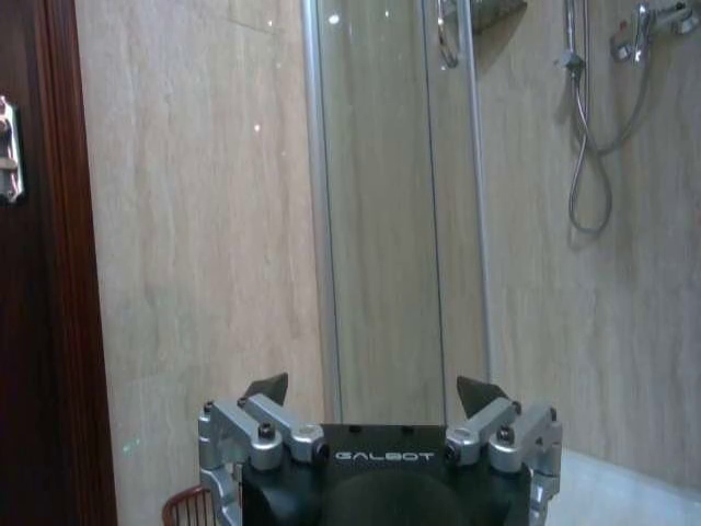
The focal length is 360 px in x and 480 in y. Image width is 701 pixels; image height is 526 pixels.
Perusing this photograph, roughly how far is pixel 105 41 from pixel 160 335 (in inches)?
17.54

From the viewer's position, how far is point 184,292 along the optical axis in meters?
0.767

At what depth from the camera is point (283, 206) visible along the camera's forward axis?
910 mm

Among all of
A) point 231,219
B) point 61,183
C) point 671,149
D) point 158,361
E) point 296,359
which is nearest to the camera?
point 61,183

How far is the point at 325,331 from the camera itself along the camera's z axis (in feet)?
3.095

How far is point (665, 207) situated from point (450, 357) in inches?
33.42

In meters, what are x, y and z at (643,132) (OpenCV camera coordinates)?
(0.870, -0.307, 1.073)

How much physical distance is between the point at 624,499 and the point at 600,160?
800mm

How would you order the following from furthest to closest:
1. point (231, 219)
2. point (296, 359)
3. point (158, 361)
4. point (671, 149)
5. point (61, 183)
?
point (671, 149), point (296, 359), point (231, 219), point (158, 361), point (61, 183)

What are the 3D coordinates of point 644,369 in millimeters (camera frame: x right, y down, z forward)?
(884, 232, 1085)

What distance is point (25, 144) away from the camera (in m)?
0.689

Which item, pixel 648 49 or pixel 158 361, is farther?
pixel 648 49

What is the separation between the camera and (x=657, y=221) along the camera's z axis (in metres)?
1.054

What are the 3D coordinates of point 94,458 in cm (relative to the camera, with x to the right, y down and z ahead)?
(-47.3, 26.0, 65.0)

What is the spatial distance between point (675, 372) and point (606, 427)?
0.236 m

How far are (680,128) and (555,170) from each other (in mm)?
327

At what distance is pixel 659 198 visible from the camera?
1048 millimetres

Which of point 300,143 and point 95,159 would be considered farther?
point 300,143

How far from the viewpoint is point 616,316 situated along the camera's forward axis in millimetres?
1135

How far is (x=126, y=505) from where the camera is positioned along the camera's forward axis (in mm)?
695

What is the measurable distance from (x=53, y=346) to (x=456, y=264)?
2.465 ft

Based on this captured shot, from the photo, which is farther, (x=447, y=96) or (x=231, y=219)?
(x=231, y=219)

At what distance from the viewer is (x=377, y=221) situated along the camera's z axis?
2.687ft
